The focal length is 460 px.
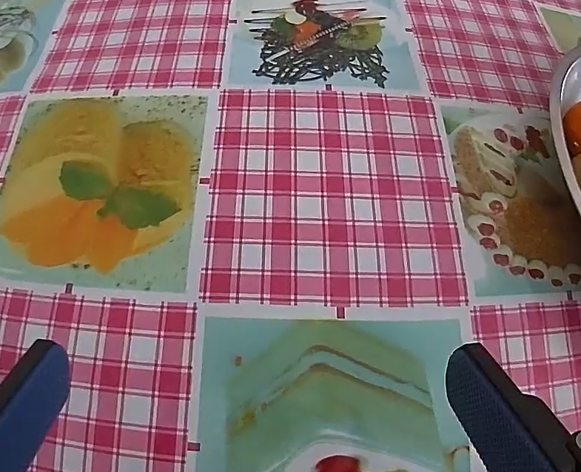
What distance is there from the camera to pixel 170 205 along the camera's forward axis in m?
0.215

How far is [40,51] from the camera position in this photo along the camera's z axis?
0.857 ft

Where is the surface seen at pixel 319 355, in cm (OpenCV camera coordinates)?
(1.3, 5.0, 18.8)

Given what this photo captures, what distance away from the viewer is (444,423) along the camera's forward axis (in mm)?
176

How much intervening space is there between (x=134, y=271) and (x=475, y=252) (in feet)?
0.537

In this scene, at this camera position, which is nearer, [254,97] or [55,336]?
[55,336]

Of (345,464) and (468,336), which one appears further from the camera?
(468,336)

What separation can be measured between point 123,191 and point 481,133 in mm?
201

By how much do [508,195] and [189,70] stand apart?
0.197 m

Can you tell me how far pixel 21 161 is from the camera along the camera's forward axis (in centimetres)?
22.2

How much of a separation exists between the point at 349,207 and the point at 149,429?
0.450ft

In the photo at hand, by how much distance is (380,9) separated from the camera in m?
0.289

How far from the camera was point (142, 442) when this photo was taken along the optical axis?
0.166m

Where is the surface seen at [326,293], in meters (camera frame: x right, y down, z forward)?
(0.016, 0.025, 0.200)

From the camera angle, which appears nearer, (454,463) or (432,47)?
(454,463)

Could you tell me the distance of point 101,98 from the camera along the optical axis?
242 mm

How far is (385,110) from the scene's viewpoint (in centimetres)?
24.6

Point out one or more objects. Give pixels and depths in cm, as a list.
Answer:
- round table (128, 36): 26.7 cm
